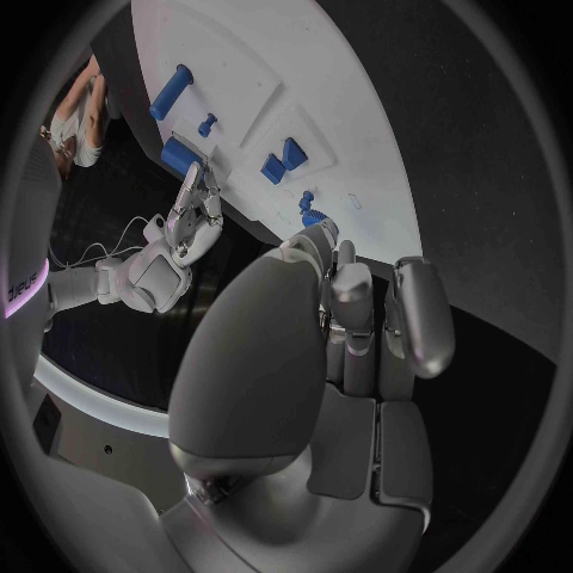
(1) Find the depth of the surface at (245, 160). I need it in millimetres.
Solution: Approximately 195 millimetres.
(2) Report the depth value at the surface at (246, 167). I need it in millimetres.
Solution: Approximately 209 millimetres.
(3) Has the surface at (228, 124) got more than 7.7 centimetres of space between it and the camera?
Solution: Yes.
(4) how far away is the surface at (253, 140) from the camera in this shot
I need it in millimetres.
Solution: Approximately 151 millimetres.
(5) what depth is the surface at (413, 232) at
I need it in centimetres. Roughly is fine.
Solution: Approximately 14 centimetres.
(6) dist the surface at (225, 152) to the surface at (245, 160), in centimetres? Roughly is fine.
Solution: Approximately 4 centimetres.
